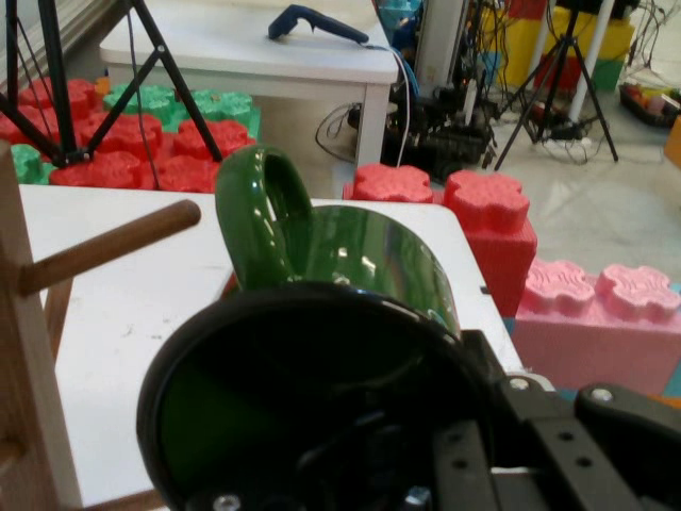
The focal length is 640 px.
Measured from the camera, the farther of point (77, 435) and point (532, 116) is point (532, 116).
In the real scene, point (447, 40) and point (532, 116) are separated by 0.7 m, point to point.
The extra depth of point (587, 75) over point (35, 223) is 1.7 m.
